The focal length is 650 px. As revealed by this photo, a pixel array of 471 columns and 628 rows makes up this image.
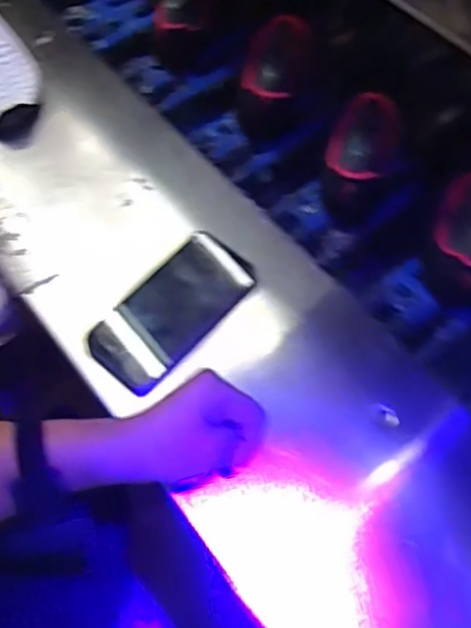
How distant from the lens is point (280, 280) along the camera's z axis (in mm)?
628

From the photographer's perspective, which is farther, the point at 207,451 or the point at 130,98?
the point at 130,98

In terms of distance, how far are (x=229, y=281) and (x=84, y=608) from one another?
1.090 feet

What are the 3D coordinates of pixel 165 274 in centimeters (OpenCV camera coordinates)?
(-6.6, -3.8, 60.9)

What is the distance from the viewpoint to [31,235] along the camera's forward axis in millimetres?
647

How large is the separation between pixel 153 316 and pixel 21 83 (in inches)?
13.99

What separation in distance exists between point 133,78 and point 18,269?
345mm

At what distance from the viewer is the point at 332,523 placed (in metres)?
0.928

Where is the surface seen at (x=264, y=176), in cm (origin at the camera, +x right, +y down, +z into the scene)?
(3.4, -16.4, 76.7)

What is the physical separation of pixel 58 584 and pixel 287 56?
604mm

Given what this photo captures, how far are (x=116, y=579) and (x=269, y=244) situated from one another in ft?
1.143

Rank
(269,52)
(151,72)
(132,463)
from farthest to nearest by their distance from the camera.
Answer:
(151,72) → (269,52) → (132,463)

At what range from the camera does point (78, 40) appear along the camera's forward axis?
0.837 metres

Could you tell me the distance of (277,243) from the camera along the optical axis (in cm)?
64.2

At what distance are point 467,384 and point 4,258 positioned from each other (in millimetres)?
461

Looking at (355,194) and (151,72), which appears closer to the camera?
(355,194)

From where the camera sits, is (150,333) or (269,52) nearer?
(150,333)

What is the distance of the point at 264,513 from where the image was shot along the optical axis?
95.4cm

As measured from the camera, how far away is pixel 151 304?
0.595 meters

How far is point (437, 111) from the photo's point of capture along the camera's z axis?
807 mm

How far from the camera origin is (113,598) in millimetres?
612

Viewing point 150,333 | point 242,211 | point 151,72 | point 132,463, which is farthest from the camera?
point 151,72

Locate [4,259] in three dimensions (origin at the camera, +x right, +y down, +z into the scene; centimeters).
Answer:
(-22.8, -5.4, 62.9)
